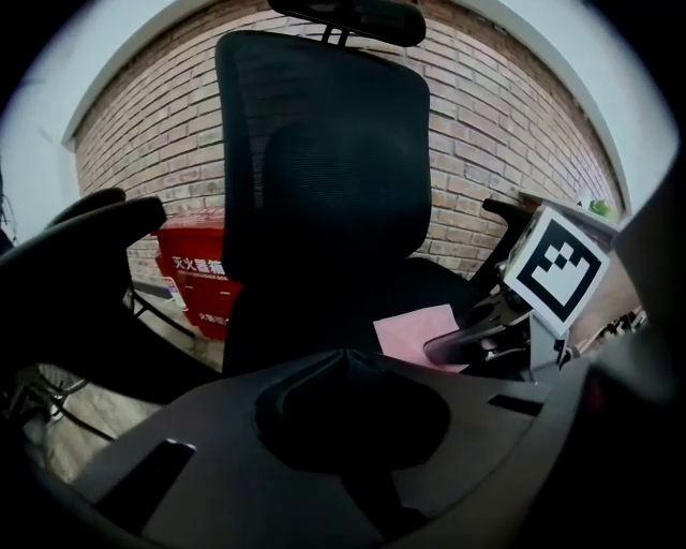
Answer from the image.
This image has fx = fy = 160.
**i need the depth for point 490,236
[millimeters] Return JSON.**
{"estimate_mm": 530}

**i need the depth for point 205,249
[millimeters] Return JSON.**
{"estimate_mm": 360}

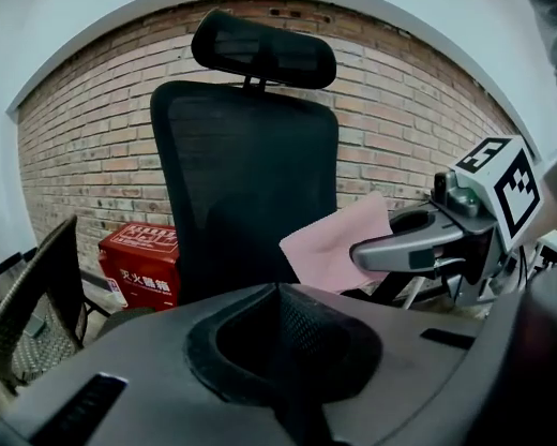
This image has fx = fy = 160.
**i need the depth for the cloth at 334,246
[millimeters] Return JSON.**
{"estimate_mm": 148}

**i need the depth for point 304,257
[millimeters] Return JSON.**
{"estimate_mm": 148}

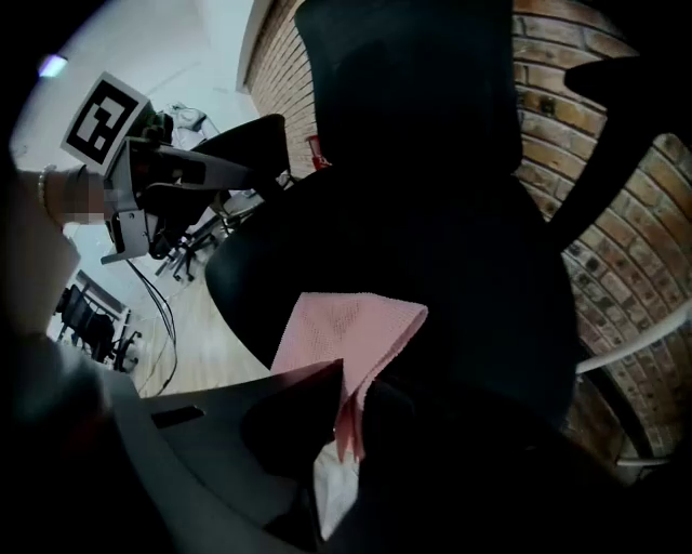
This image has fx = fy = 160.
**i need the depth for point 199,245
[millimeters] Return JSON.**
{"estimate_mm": 1400}

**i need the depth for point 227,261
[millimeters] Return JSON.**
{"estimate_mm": 227}

